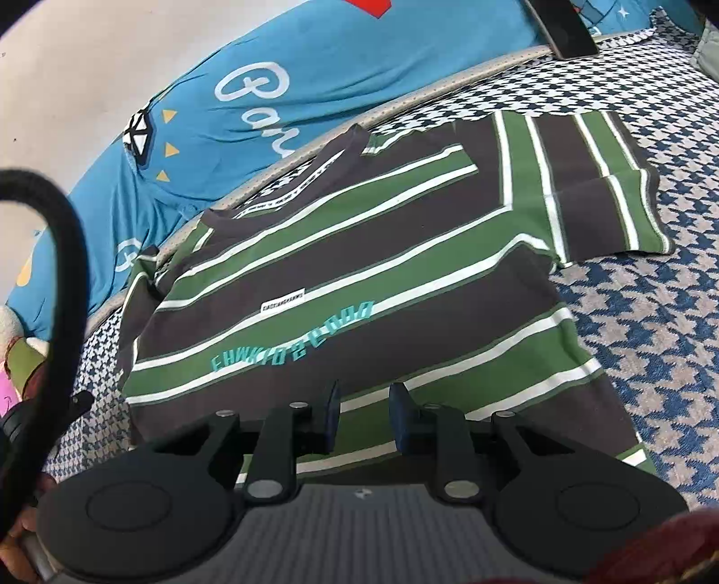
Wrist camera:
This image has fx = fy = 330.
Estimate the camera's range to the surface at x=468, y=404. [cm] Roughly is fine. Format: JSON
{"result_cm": 16}
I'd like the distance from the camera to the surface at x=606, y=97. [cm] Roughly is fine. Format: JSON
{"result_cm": 22}
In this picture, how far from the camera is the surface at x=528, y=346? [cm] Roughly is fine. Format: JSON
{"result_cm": 16}
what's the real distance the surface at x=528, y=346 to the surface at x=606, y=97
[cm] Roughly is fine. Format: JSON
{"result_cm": 29}
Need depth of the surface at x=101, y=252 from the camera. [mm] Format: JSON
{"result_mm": 391}
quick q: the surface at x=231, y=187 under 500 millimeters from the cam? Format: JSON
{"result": true}
